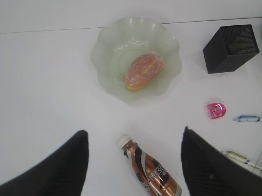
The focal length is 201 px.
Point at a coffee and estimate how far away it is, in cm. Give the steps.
Pixel: (151, 171)
Endpoints: (137, 178), (157, 161)
Apparent size = √((157 − 137)² + (178 − 161)²) = 26 px
True size ≈ 5.3 cm
Distance = focal length × true size ÷ apparent size = 201 × 5.3 ÷ 26 = 41.0 cm
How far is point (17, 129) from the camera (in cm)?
48.1
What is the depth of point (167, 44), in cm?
51.1
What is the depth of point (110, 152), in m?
0.470
